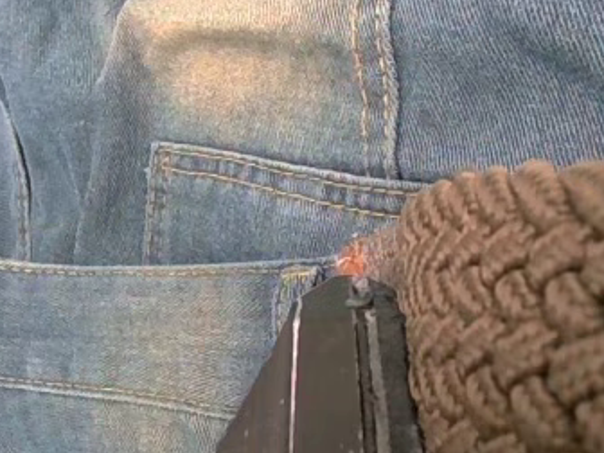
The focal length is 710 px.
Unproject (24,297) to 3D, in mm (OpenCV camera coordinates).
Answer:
(-87, 22, 226)

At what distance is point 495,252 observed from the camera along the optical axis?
6.3cm

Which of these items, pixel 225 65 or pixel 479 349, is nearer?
pixel 479 349

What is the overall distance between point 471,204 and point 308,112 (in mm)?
117

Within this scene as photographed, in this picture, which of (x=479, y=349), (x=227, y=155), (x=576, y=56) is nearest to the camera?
(x=479, y=349)

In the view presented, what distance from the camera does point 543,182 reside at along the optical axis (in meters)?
0.065

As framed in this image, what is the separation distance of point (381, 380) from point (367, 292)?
1.4 cm

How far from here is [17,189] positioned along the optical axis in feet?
0.920

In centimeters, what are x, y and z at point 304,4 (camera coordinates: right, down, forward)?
(0.1, -5.6, 18.3)

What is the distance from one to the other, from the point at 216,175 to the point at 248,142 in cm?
1.3

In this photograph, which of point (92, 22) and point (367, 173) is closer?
point (367, 173)

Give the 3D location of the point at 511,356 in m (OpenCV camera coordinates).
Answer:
(0.017, 0.011, 0.057)

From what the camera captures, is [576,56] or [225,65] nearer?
[576,56]

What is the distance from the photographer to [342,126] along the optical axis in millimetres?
173

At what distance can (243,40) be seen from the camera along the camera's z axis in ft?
0.647

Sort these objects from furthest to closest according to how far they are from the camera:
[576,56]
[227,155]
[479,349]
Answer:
1. [227,155]
2. [576,56]
3. [479,349]

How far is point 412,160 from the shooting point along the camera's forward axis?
16.1 centimetres

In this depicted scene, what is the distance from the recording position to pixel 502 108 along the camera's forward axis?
0.481 feet

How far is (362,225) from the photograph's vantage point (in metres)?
0.165

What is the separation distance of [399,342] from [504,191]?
0.73 inches

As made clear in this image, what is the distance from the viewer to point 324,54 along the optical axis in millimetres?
177

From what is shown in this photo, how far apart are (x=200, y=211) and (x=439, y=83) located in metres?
0.078

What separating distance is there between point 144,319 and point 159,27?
8.9 centimetres
